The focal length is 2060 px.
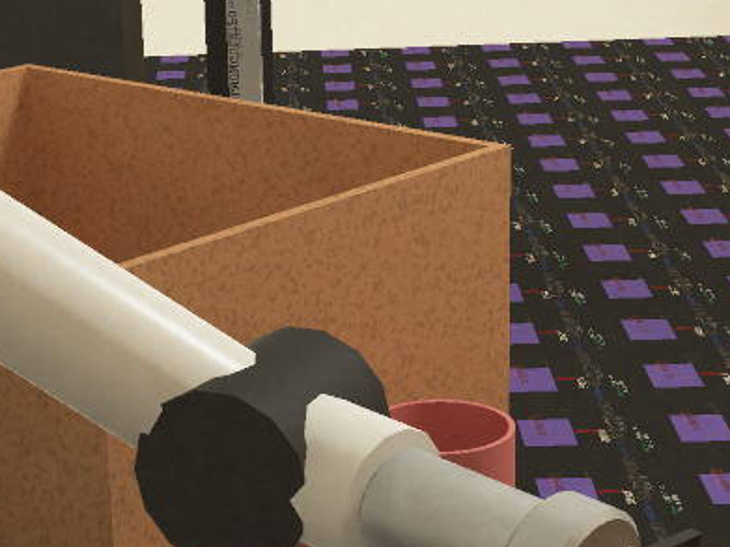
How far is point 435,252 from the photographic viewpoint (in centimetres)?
108.8

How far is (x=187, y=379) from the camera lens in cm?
82.1

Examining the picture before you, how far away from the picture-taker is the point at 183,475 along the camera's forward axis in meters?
0.82

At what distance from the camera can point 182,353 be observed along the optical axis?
0.82 meters

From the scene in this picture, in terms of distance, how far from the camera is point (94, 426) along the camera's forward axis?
0.93 m
